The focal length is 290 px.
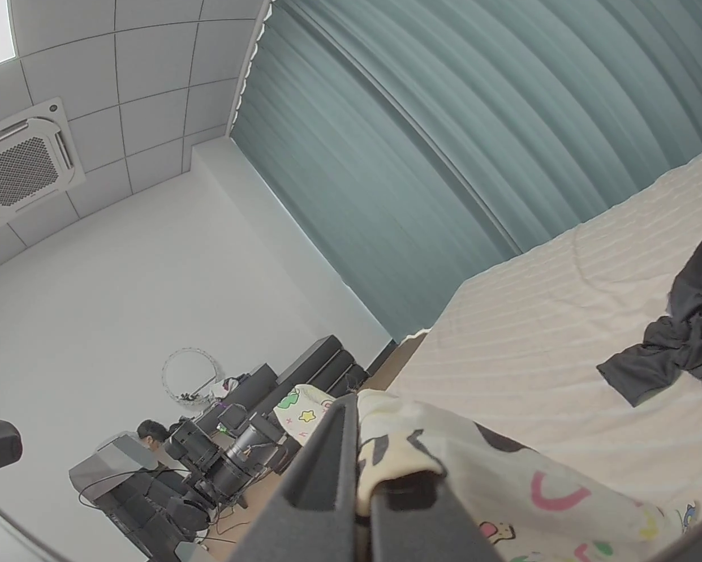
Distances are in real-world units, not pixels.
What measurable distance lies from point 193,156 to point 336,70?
6.333ft

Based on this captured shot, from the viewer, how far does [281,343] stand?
281.7 centimetres

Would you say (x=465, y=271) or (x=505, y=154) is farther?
(x=465, y=271)

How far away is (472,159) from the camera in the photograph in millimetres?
1517

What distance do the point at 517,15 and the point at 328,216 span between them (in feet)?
6.702

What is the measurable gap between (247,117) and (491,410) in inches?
119.40

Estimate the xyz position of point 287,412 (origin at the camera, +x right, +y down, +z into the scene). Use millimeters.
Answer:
(-89, 185, 392)

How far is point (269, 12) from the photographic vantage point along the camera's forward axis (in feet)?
5.532

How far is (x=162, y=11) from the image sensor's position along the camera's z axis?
1.162m

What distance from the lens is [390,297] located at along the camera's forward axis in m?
2.681

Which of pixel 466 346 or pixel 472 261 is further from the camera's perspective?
pixel 472 261

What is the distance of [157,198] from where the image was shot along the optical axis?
8.702 feet

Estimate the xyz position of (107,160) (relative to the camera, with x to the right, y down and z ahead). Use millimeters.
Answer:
(-2121, -974, 1924)

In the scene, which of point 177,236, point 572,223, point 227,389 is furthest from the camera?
point 177,236

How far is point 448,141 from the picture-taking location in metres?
1.539

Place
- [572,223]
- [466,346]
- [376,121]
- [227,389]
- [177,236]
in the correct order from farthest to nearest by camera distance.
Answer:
[177,236] → [227,389] → [376,121] → [572,223] → [466,346]

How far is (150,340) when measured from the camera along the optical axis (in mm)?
2282

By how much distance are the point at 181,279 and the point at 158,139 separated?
1.333 meters

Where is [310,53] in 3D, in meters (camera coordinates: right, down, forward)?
(-0.302, -1.627, 1.720)

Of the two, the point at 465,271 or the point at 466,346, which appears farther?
the point at 465,271

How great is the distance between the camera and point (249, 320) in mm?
2742

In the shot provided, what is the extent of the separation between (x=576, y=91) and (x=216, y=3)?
2307 millimetres

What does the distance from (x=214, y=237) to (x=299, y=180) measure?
1093 millimetres
